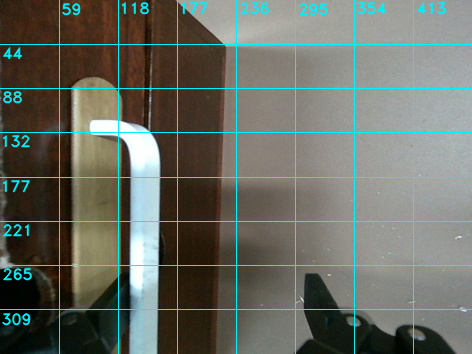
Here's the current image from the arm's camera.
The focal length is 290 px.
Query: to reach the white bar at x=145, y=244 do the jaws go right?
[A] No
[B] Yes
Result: [A] No
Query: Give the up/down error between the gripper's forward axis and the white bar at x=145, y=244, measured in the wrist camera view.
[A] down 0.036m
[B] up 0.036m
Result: [B] up 0.036m
